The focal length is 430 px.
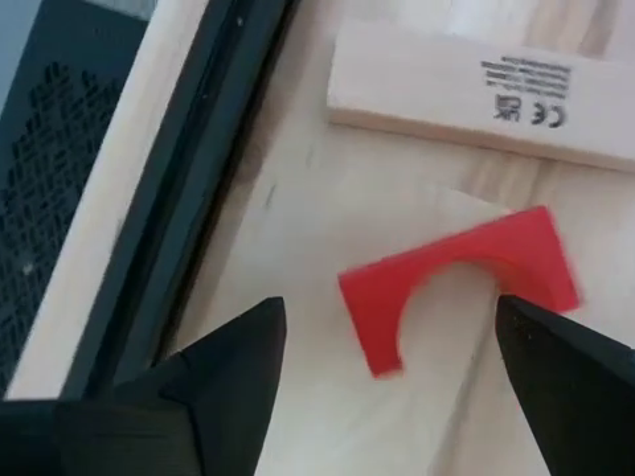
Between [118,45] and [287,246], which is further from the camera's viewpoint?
[118,45]

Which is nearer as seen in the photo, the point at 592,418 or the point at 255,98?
the point at 592,418

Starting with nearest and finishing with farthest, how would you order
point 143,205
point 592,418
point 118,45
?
point 592,418
point 143,205
point 118,45

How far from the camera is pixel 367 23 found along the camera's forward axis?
0.129 metres

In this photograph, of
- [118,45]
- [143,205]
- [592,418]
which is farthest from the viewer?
[118,45]

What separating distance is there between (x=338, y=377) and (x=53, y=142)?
0.430 m

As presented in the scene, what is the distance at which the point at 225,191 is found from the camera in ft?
0.467

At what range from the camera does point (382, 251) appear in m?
0.138

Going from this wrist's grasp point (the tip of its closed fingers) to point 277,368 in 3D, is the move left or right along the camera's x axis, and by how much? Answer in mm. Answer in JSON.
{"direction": "left", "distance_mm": 28}

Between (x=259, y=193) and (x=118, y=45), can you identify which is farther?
(x=118, y=45)

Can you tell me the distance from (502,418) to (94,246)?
0.139 metres

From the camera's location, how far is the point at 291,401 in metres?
0.139

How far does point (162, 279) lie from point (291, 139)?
5.9 centimetres

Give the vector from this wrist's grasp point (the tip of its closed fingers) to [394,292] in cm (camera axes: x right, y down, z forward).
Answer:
(0.2, -0.6, 0.4)

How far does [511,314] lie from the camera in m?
0.094

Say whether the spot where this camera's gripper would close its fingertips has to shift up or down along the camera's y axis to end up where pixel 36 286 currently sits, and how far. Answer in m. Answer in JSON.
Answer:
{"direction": "down", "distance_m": 0.028}

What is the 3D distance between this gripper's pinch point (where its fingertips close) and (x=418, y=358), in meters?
0.037

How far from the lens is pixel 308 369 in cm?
13.9

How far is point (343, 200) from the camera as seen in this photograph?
0.140 m

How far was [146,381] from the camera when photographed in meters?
0.067

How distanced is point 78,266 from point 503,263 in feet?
0.414

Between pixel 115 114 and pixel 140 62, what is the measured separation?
0.058ft

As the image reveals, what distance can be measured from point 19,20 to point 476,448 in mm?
555

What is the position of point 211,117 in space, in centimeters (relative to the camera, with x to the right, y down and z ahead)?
(-3.1, -3.6, 12.9)

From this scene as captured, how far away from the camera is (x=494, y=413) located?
0.134 m

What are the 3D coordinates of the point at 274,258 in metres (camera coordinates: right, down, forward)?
(-0.014, 0.007, 0.141)

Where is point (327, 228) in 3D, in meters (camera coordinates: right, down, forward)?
(0.003, -0.003, 0.140)
